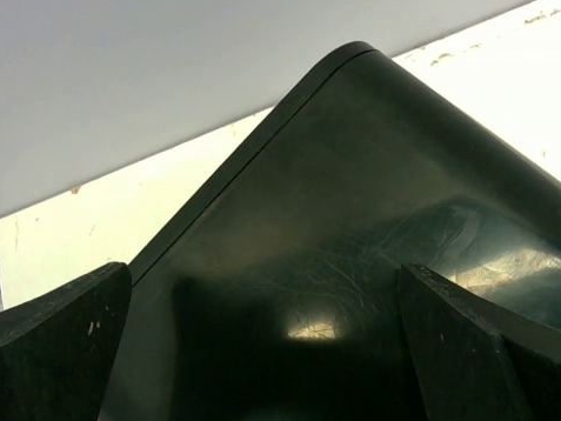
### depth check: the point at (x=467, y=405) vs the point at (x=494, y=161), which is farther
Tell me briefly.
The point at (x=494, y=161), I'd say.

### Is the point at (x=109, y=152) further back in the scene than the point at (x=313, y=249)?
Yes.

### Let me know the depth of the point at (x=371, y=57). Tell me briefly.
I'd estimate 18.2cm.

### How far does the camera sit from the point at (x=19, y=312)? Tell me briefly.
The camera is 9.9cm from the point at (x=19, y=312).

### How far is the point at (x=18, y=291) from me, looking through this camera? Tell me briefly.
I'd estimate 39.0cm.

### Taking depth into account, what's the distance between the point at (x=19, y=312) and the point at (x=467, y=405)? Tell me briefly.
Best guess: 9.9cm.

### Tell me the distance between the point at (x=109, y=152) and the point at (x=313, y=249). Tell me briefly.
Estimated: 25.4cm.

